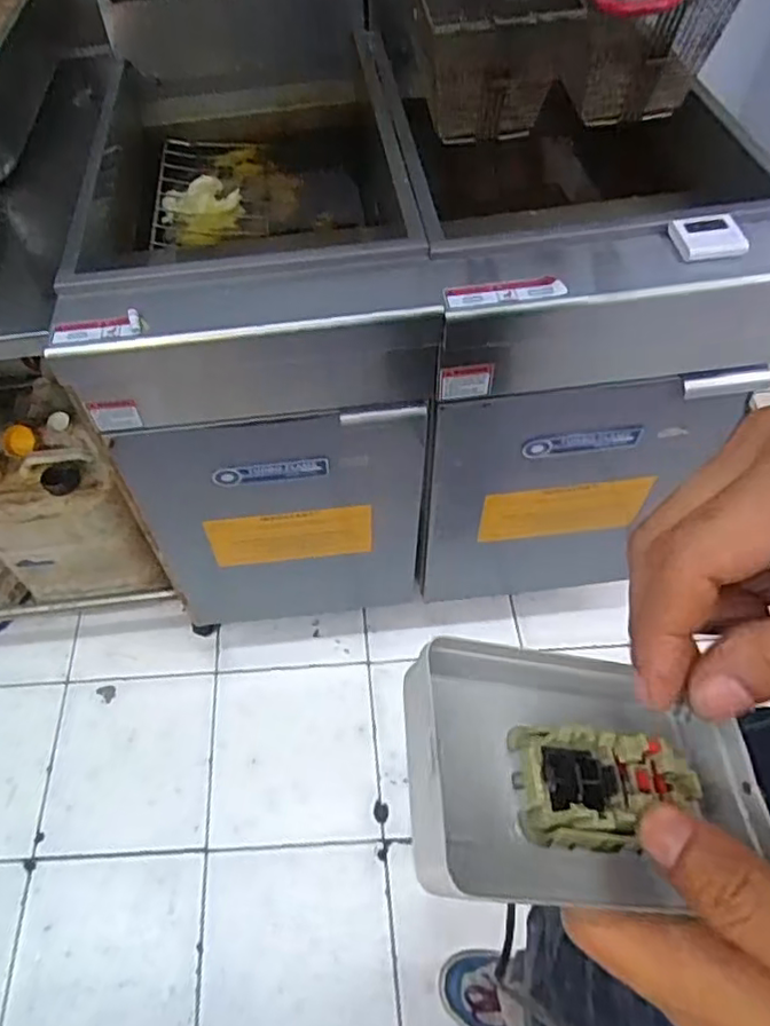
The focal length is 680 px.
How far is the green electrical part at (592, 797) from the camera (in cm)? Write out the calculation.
Opposite edges: (513, 788), (701, 788)
Real span ≈ 5.3 cm
Span in pixels = 701 - 513 = 188 px
Distance from the camera = focal length × real span / span in pixels = 680 × 5.3 / 188 = 19.2 cm
